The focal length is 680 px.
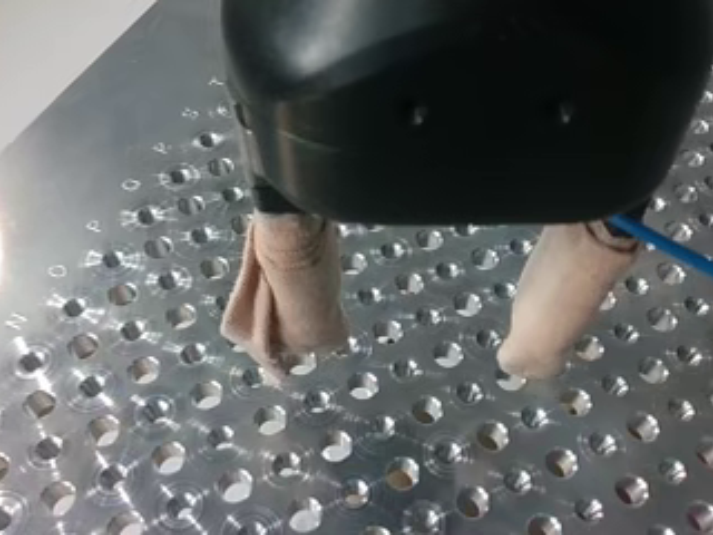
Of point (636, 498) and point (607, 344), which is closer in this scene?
point (636, 498)

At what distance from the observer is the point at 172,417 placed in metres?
0.19

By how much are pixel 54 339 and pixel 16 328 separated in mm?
12

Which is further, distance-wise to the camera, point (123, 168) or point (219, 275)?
point (123, 168)

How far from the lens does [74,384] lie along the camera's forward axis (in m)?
0.20

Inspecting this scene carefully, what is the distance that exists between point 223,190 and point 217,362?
68 mm

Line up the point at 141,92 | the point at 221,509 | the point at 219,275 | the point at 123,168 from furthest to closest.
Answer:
the point at 141,92, the point at 123,168, the point at 219,275, the point at 221,509

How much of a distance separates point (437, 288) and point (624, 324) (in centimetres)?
6.2

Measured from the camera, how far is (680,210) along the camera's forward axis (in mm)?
243

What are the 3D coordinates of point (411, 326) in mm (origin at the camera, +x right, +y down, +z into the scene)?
(17, 19, 212)

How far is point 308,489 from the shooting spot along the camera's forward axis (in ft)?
0.60

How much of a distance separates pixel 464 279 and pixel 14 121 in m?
0.18

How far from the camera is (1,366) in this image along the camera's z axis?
0.659 feet

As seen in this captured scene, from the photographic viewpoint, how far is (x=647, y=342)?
0.692 feet

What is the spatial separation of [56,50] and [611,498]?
0.26 meters

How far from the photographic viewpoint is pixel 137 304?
214mm

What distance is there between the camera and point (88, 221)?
233mm

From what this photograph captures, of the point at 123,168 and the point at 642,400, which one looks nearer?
the point at 642,400

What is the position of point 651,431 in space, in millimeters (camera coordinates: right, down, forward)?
(87, 48, 193)

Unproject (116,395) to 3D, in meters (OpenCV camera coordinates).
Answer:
(-0.068, 0.037, 0.196)

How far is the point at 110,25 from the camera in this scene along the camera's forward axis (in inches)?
11.63

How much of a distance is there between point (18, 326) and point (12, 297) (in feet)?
0.04

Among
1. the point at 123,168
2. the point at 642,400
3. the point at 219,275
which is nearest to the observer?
the point at 642,400
